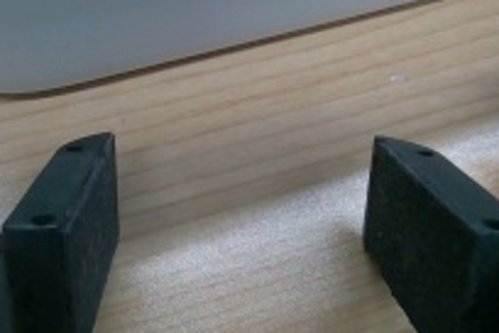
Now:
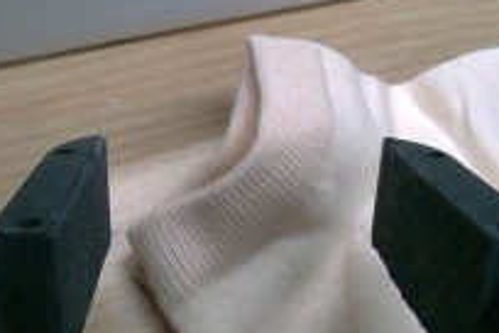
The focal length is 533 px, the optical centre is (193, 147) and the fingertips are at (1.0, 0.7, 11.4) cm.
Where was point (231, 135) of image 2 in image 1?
out of view
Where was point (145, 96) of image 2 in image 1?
[431, 73]
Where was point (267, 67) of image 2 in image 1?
out of view
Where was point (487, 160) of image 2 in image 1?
out of view
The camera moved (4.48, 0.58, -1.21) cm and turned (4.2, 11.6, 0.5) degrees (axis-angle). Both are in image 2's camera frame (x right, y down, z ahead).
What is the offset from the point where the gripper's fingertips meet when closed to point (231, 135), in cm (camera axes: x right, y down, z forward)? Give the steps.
Same point in image 1: out of view, so can't triangulate
Depth ≈ 11.9 cm
Right of the camera = (x - centre x) · depth / focal length = (231 - 193) · 11.9 / 533 = 0.8 cm
Down from the camera = (y - centre y) · depth / focal length = (135 - 147) · 11.9 / 533 = -0.3 cm
From the fingertips = (right, down, depth) - fingertips = (0.8, -0.3, 11.9) - (1.0, 0.7, 11.4) = (-0.2, -1.0, 0.5) cm
Between the fingers? maybe
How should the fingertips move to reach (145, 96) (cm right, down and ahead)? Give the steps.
Same point in image 1: (431, 73)
Lens distortion: small
With the camera's turn undone = (431, 73) rotated by (-4.2, -11.6, -0.5) degrees = (309, 115)
Parallax in x = 309 - 145 = 164 px
Pixels from centre = 309 - 193 = 116 px
Depth = (focal length · move right - pixels from centre · move ahead) / parallax = (533 · 4.48 - 116 · (-1.21)) / 164 = (2387.84 - (-140.36)) / 164 = 2528.2 / 164 = 15.4 cm
Right of the camera = (x - centre x) · depth / focal length = (145 - 193) · 15.4 / 533 = -1.4 cm
Down from the camera = (y - centre y) · depth / focal length = (96 - 147) · 15.4 / 533 = -1.5 cm
From the fingertips = (right, down, depth) - fingertips = (-1.4, -1.5, 15.4) - (1.0, 0.7, 11.4) = (-2.4, -2.2, 4.0) cm
Between the fingers? no
